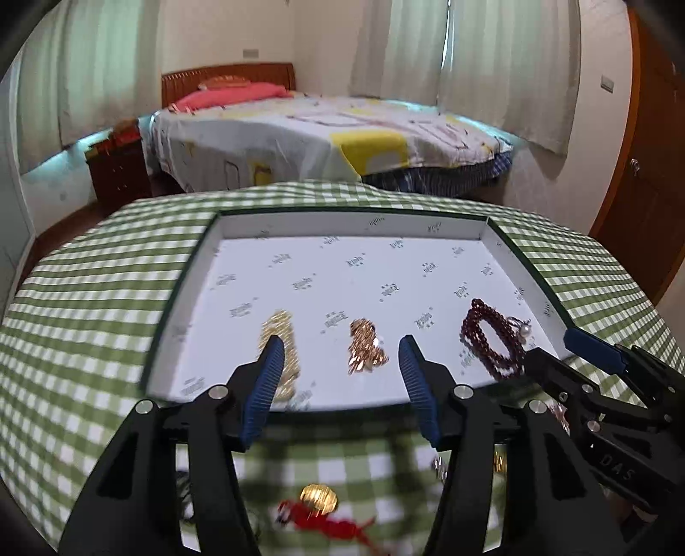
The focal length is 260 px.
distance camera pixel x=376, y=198 Roughly 0.349 m.
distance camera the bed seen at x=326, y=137 Roughly 0.425 m.
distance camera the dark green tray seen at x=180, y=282 Roughly 0.175 m.
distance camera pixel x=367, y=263 Roughly 0.255 m.
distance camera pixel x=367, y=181 Roughly 0.504 m.
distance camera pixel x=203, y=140 Roughly 0.757 m.
